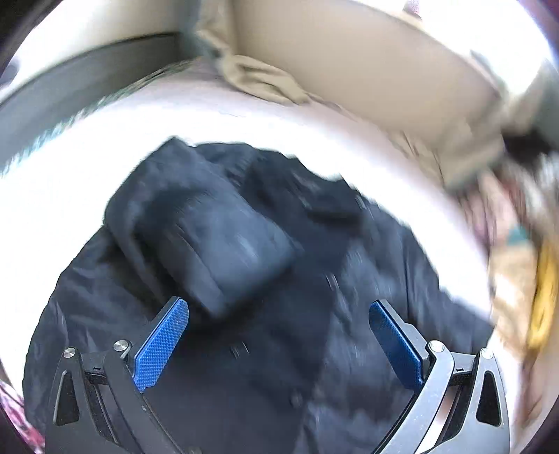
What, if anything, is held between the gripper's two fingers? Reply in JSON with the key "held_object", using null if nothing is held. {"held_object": null}
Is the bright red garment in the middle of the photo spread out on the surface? The garment in the middle is dark navy or black, not bright red.
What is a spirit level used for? A spirit level is used to check whether a surface is level or upright.
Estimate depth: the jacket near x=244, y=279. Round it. The distance between the lens and the jacket near x=244, y=279 is 20 cm.
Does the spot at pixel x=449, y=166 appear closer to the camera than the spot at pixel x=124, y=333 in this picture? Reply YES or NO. NO
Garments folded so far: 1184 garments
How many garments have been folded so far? So far, 1184 garments have been folded.
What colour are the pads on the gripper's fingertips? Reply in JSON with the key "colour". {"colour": "blue"}
